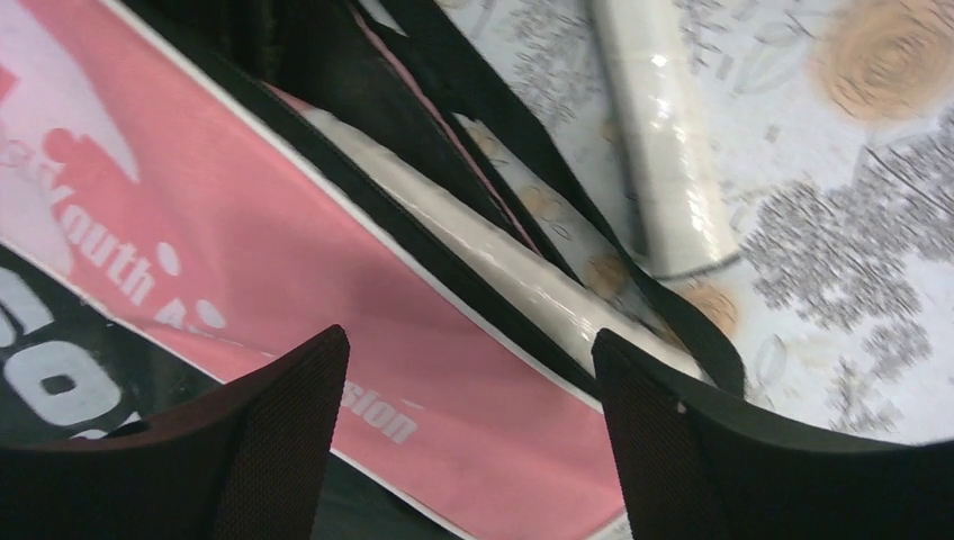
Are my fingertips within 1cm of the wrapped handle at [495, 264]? No
